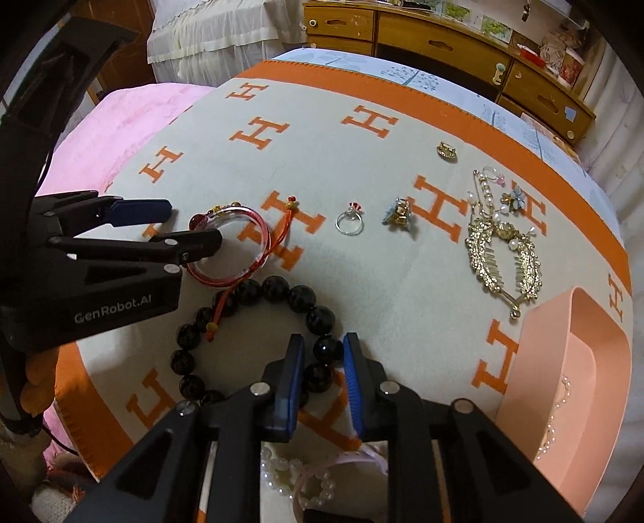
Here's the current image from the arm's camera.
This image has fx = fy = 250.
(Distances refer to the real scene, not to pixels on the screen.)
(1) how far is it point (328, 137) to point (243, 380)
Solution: 197mm
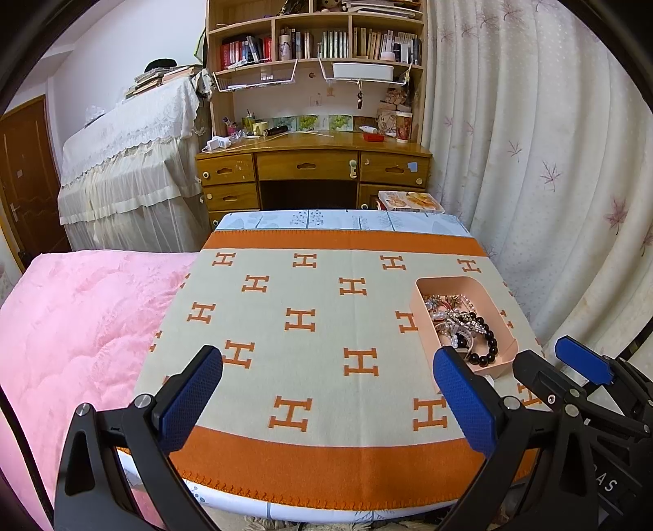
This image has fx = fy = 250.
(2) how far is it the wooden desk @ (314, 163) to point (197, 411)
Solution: 1164mm
